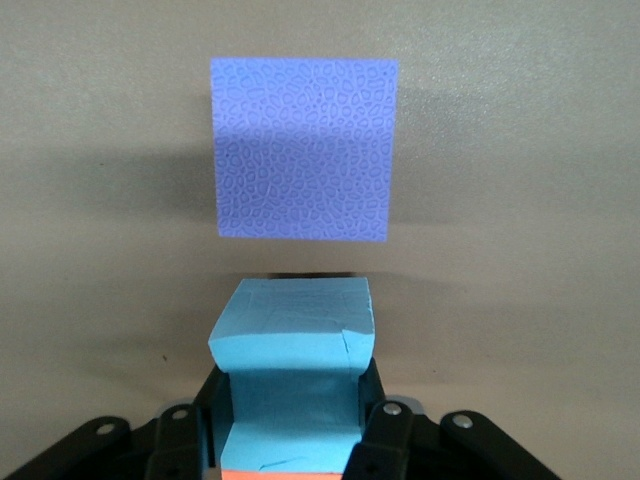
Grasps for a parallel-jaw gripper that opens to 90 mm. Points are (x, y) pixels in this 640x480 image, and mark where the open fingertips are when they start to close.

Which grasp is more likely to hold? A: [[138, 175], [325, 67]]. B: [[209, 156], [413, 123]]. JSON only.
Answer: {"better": "B", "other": "finger_hits_object"}

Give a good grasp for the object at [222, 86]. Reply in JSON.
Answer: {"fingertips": [[210, 148], [412, 150]]}

